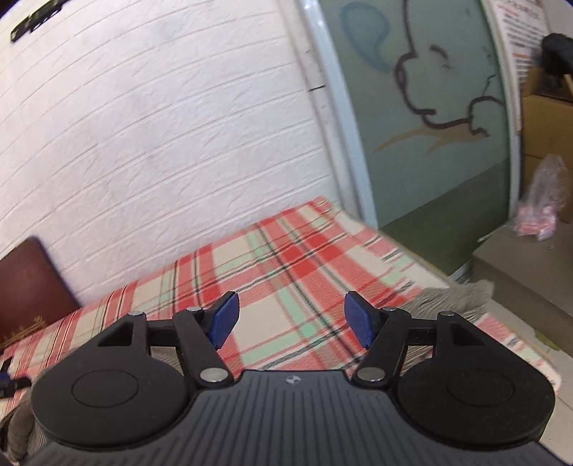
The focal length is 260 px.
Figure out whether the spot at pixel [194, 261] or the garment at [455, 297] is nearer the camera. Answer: the garment at [455, 297]
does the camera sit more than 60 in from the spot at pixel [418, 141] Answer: no
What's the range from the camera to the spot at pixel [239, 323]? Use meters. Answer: Estimated at 0.359 m.
